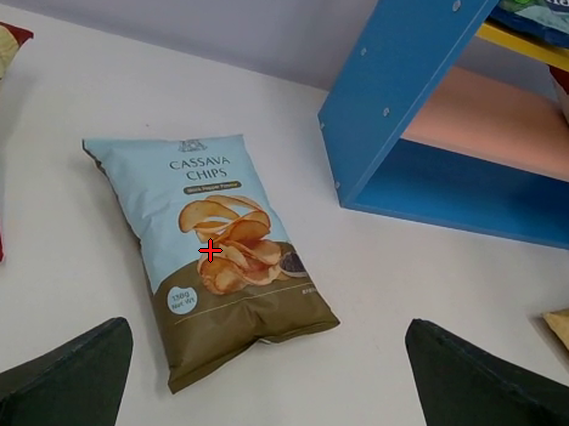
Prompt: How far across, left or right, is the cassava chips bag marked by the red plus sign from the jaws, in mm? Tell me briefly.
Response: About 62 mm left.

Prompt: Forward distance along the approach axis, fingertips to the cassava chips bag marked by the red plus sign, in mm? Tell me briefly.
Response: Around 217 mm forward.

